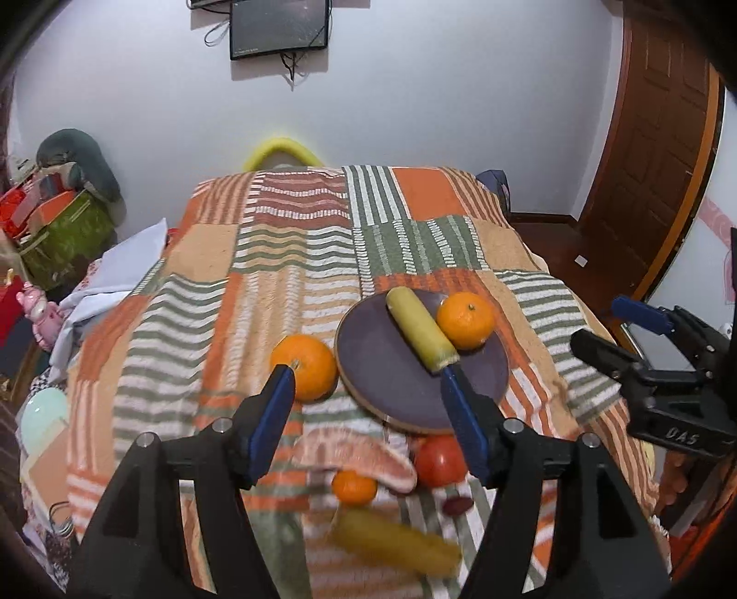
How much distance separates the camera from point [428, 186]?
A: 10.3 inches
B: 21.1 inches
B
Depth-wise, how much farther is point [341, 251] than point [432, 420]?
A: 33.6 inches
B: 7.2 inches
C: 15.5 inches
D: 72.8 inches
B
What distance separates point [470, 200] from the camera?
A: 10.5 inches
B: 20.7 inches
B
What's the camera's distance to point [376, 267]?
A: 7.3 inches
B: 10.9 inches
C: 16.2 inches
C
